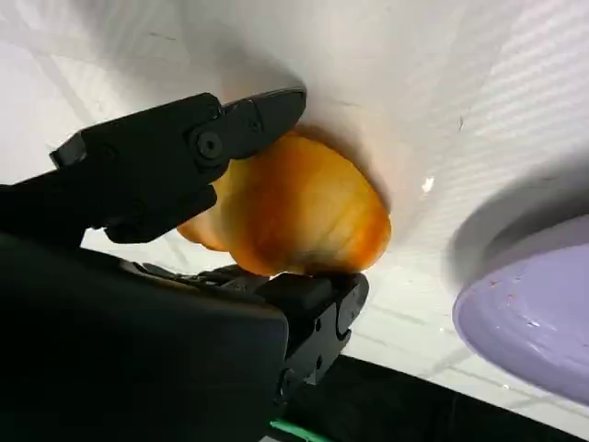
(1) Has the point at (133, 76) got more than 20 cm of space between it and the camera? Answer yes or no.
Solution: no
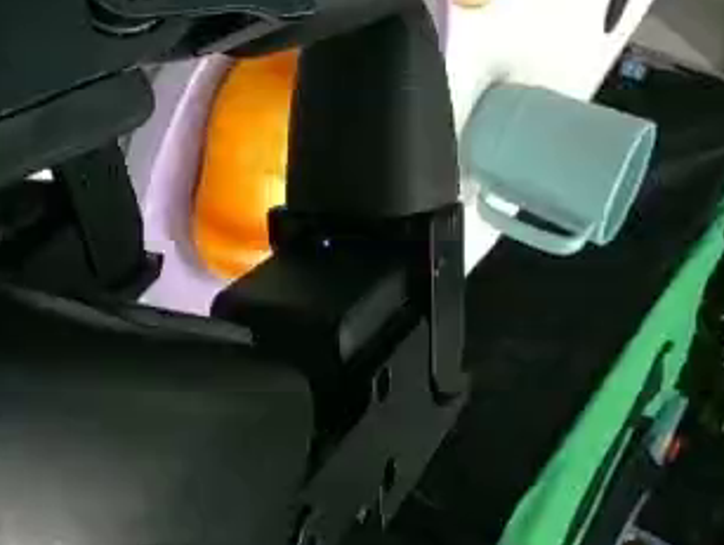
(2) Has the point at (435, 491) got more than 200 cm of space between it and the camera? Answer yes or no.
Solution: no
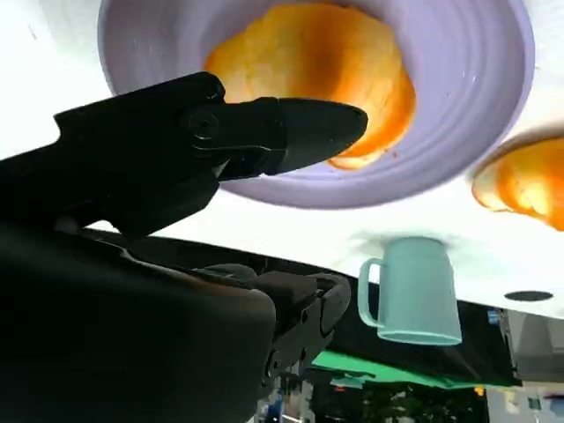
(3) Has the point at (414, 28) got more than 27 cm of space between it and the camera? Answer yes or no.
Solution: no
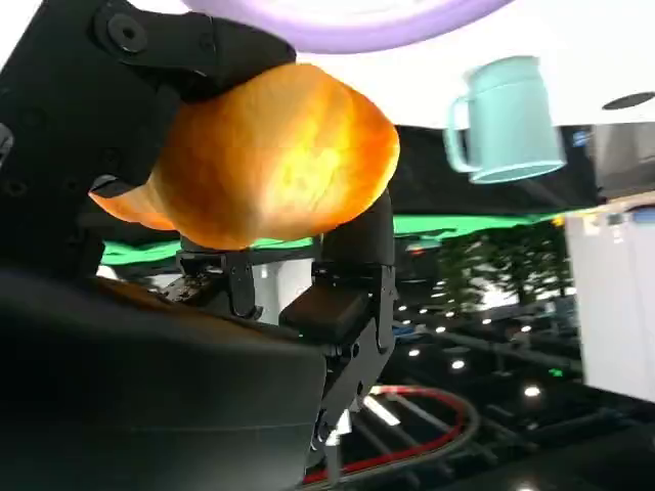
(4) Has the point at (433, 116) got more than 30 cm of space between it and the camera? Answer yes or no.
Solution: yes
